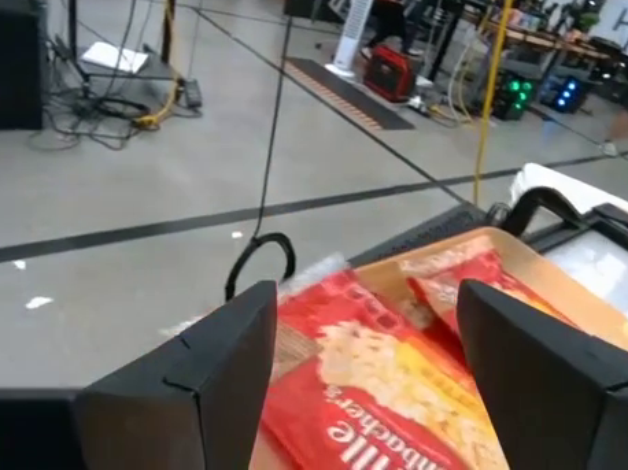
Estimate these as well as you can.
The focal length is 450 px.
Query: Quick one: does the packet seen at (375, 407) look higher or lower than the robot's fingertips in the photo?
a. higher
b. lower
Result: b. lower
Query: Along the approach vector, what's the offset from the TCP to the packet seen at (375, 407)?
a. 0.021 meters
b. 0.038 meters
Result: b. 0.038 meters
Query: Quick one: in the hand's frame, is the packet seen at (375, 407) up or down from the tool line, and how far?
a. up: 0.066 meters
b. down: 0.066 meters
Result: b. down: 0.066 meters
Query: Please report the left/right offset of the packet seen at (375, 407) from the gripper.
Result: Right: 0.008 meters
